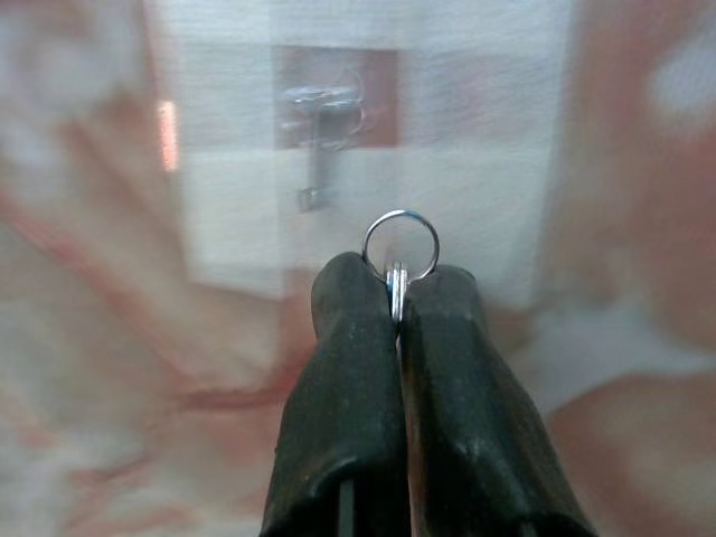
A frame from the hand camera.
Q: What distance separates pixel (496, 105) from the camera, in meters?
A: Maybe 0.096 meters.
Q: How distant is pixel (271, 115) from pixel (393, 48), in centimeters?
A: Estimated: 3.2 centimeters.
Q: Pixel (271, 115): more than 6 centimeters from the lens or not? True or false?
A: True
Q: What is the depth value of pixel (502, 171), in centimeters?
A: 10.1 centimeters.
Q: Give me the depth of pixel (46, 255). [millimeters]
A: Close to 151 millimeters.
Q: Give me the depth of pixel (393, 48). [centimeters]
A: Roughly 9.6 centimeters from the viewpoint.
